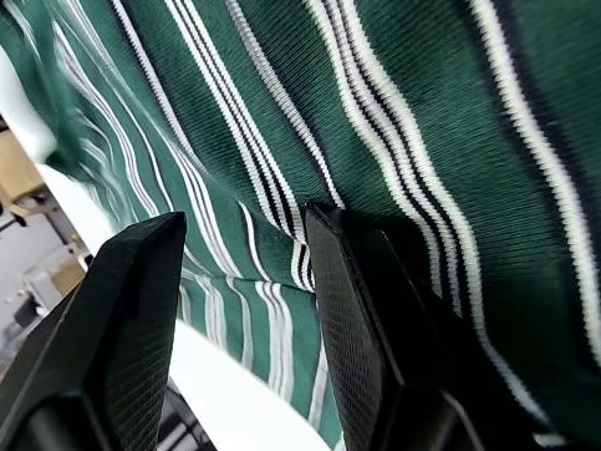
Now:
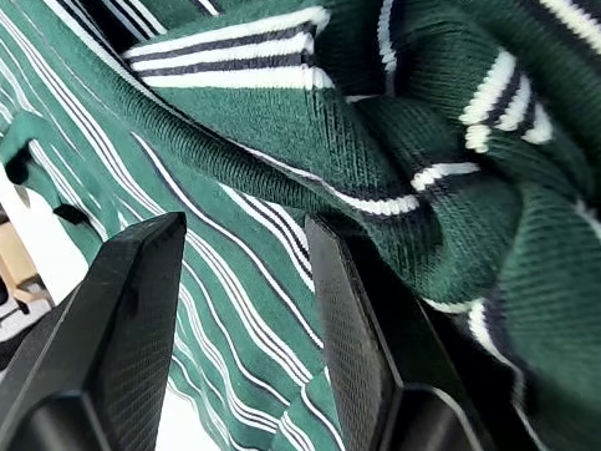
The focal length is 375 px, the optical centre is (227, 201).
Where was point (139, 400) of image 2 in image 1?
on the gripper
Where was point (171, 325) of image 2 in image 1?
on the gripper
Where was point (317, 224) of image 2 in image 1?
on the gripper
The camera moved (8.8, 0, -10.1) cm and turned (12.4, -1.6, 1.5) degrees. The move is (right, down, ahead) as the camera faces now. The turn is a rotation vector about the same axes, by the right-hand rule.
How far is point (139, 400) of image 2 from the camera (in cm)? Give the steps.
Match in image 1: it moves with the camera, so can't triangulate
Estimated depth ≈ 6.6 cm
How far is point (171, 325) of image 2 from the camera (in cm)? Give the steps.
Match in image 1: it moves with the camera, so can't triangulate
Estimated depth ≈ 8.7 cm
